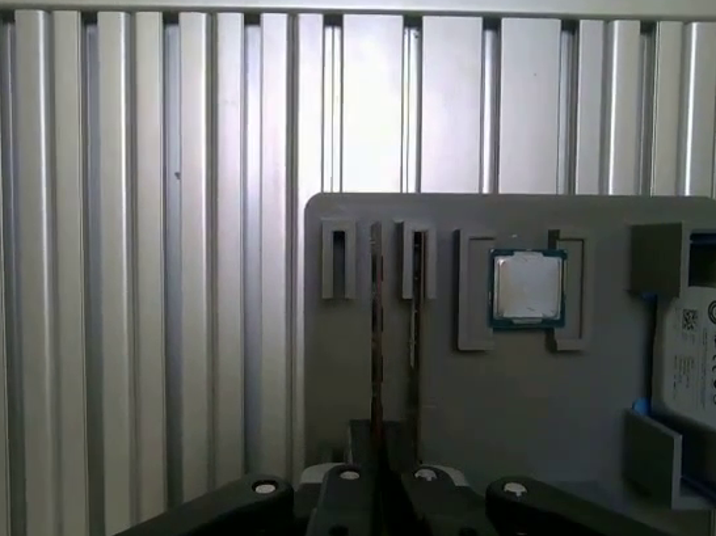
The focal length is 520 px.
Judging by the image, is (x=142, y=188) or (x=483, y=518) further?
(x=142, y=188)

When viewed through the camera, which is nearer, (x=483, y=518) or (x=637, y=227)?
(x=483, y=518)

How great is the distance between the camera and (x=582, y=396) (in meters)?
0.26

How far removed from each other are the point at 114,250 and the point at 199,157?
0.06 meters

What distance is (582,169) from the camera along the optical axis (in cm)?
26.2

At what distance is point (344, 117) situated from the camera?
0.26 m

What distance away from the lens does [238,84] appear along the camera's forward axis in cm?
25.2

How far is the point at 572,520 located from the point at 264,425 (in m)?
0.19

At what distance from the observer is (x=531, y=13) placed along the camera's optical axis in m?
0.26

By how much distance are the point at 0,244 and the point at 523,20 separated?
11.08 inches

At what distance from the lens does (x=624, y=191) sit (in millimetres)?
263

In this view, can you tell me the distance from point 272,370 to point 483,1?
21.0cm

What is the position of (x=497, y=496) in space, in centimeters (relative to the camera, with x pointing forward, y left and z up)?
(10.6, -2.9, -4.7)

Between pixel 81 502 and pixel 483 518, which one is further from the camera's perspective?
pixel 81 502

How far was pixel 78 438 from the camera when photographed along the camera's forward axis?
25.3 cm

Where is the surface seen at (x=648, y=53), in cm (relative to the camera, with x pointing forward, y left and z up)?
(26.5, -14.6, 10.8)

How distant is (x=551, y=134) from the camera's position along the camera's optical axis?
0.26m

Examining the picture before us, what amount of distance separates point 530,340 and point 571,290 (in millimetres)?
31

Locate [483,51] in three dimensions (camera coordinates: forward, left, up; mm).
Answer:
(261, -62, 108)

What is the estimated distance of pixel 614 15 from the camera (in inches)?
10.32

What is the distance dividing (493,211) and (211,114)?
0.14 m
